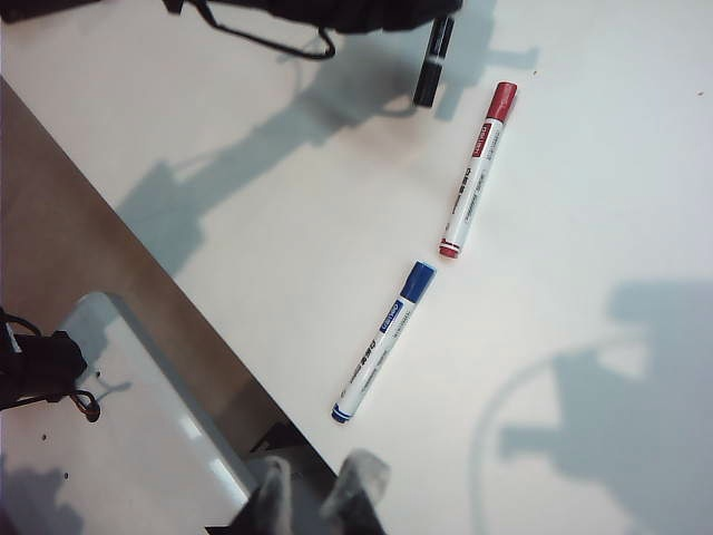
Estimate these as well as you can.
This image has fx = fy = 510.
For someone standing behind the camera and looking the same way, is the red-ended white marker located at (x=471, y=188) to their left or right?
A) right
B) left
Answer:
A) right
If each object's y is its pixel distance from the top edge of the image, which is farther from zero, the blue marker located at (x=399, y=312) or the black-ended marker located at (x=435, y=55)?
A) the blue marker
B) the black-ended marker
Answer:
A) the blue marker
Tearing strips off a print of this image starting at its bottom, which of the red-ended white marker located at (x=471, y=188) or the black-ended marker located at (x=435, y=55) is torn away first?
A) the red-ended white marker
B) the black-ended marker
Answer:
A) the red-ended white marker
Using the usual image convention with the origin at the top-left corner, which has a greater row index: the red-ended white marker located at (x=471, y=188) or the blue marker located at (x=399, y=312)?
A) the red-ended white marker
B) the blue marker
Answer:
B) the blue marker
